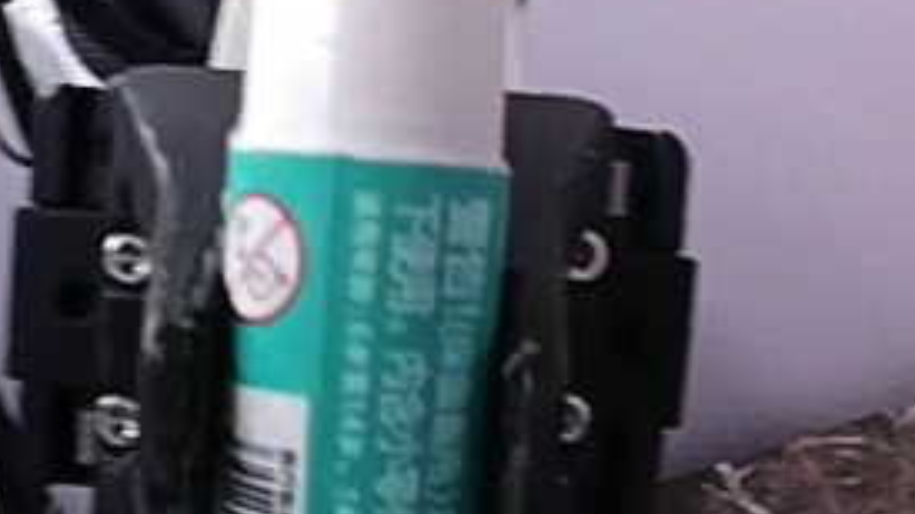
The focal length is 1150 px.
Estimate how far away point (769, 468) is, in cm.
70.3
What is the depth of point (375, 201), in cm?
8.4
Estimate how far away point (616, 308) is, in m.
0.174
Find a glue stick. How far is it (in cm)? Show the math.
Position in the image: (369, 141)
Edges: (233, 395), (483, 414)
Size in the image = sqrt((483 - 233)^2 + (414 - 395)^2) = 251 px
Actual size: about 2.0 cm
Distance from the camera = focal length * actual size / size in the image = 1150 * 2.0 / 251 = 9.2 cm
